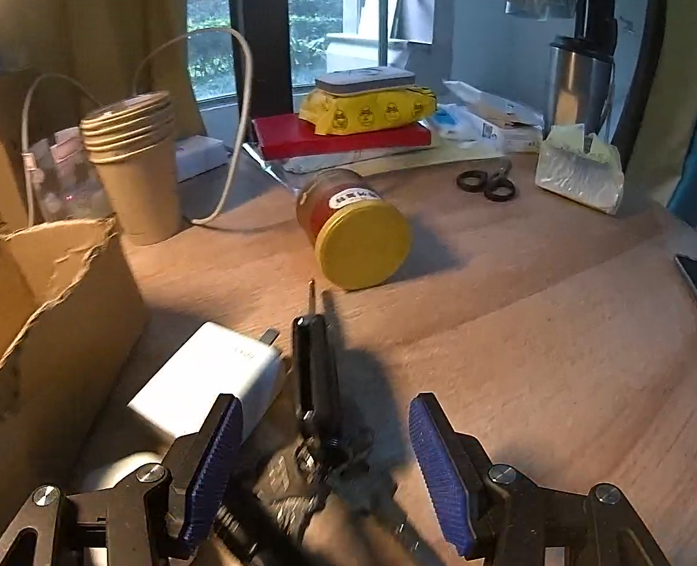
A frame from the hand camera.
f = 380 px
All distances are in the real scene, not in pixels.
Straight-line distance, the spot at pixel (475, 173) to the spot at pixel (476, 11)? Approx. 81.4 inches
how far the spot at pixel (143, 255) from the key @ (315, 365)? Approx. 7.7 inches
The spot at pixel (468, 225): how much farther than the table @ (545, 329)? Approx. 3.4 inches
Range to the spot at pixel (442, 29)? Approx. 69.1 inches
